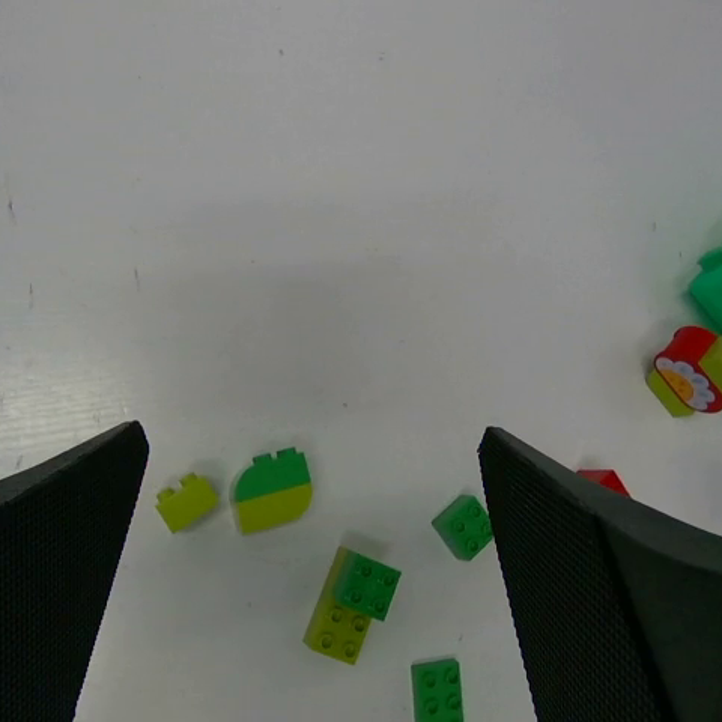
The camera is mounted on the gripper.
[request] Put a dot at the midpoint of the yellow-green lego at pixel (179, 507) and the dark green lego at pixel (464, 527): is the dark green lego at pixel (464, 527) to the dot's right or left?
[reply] right
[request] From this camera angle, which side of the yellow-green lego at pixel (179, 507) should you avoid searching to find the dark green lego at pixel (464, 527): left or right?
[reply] left
